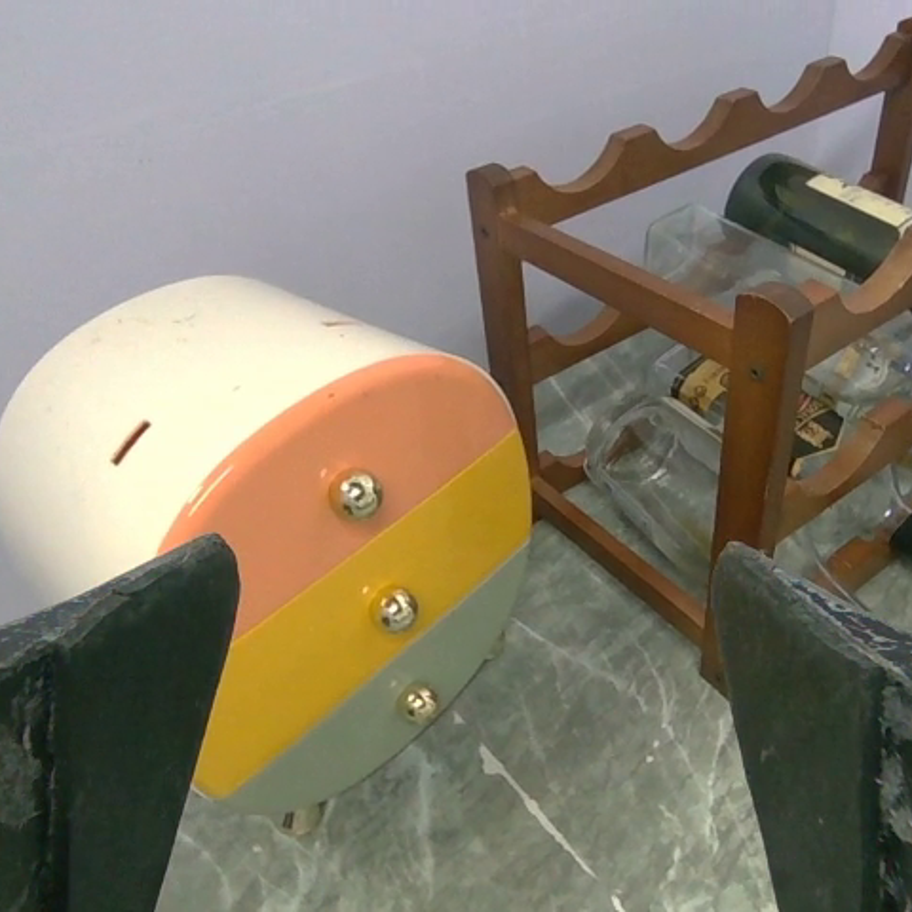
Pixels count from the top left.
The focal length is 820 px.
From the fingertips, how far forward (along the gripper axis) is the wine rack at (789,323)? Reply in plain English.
The approach depth from the fingertips to the wine rack at (789,323) is about 17.8 centimeters.

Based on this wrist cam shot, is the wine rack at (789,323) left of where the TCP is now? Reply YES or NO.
NO.

